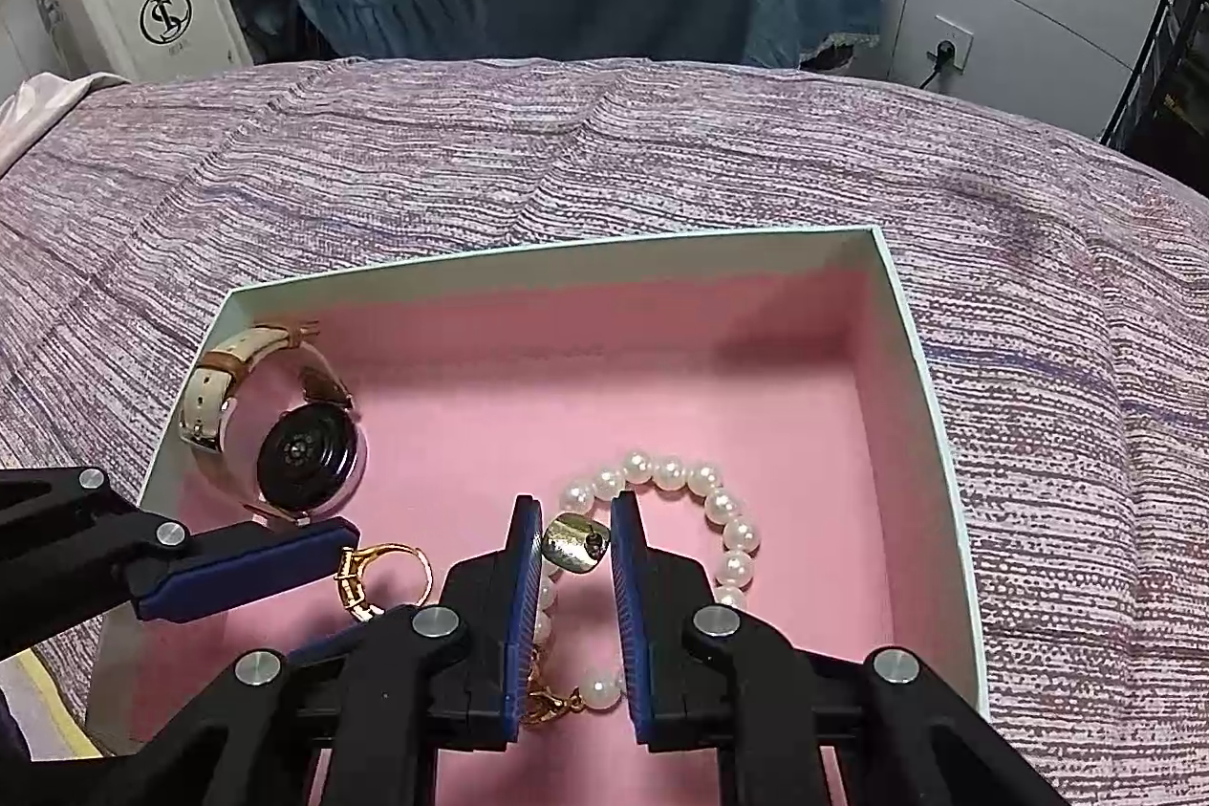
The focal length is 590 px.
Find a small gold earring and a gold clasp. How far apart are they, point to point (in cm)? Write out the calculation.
Small gold earring: pixel (573, 541), depth ≈ 12.0 cm
Gold clasp: pixel (547, 705), depth ≈ 12.5 cm
Difference across the image ≈ 4.5 cm
Depth difference = 12.5 − 12.0 = 0.5 cm
Total distance = √(difference across the image² + depth difference²) = √(4.5² + 0.5²) = 4.5 cm
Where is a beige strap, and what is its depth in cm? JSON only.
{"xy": [209, 392], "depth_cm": 13.0}
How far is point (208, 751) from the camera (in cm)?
5.2
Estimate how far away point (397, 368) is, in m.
0.187
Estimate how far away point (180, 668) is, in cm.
12.4
